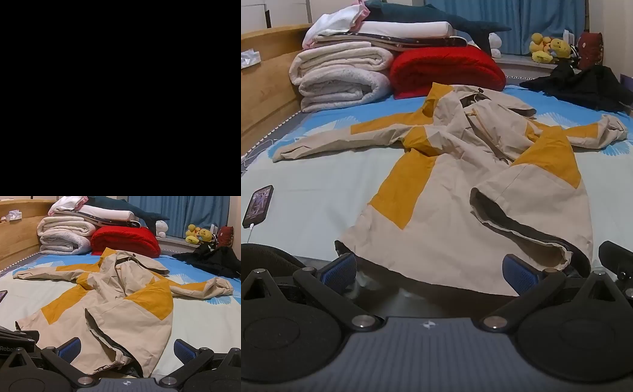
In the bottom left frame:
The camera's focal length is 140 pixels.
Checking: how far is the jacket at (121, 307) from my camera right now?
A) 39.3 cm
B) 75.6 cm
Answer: A
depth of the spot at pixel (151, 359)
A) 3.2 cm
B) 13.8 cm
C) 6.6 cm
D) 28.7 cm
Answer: D
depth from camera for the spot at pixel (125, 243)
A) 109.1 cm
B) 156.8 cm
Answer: A
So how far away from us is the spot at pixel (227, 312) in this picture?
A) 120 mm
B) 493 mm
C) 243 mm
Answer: B
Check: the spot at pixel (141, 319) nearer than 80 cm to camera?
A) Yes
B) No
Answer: A
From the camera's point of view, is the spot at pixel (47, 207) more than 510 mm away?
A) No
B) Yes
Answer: B
